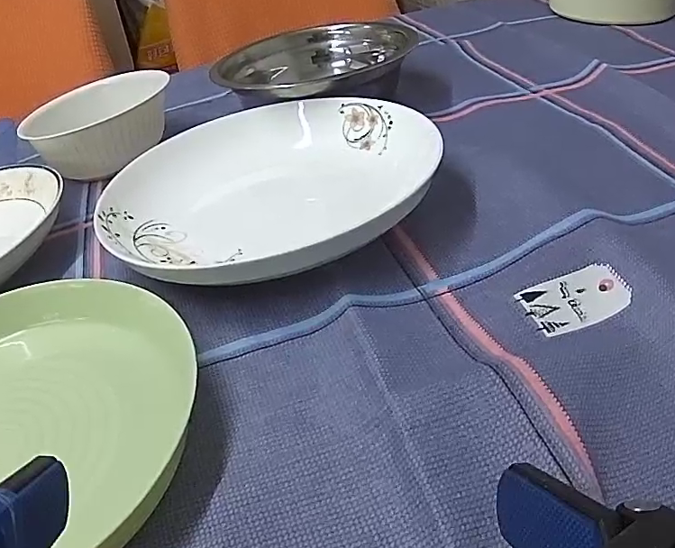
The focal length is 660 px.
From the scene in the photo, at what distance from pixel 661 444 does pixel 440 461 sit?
7.0 cm

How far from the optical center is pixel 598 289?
9.84 inches

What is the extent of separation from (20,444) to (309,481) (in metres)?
0.118

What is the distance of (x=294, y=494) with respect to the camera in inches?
7.81

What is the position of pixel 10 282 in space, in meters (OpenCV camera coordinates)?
(-0.180, 0.004, 0.342)

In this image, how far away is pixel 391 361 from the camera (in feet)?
0.778

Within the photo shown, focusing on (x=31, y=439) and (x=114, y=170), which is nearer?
(x=31, y=439)

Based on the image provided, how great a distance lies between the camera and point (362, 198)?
1.107 ft

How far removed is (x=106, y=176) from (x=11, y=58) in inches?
25.66

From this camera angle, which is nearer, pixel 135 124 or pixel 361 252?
pixel 361 252

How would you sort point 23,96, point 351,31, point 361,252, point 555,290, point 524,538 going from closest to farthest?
point 524,538, point 555,290, point 361,252, point 351,31, point 23,96

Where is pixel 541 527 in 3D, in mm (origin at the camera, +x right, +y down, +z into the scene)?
(36, 44, 108)

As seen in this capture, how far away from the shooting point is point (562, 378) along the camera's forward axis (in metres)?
0.216

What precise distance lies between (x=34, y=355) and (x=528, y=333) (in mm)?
209

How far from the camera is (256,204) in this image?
0.355m

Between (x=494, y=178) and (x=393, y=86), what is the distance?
128 mm

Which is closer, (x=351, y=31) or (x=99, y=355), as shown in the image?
(x=99, y=355)

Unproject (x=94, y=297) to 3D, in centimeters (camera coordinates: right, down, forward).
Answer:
(-10.7, 1.0, 28.3)

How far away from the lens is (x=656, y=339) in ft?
0.731

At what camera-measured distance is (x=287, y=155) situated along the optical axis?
1.272ft

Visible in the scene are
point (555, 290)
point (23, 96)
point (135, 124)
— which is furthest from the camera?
point (23, 96)

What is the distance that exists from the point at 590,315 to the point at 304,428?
0.376 feet

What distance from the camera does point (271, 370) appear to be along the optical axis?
0.247 metres
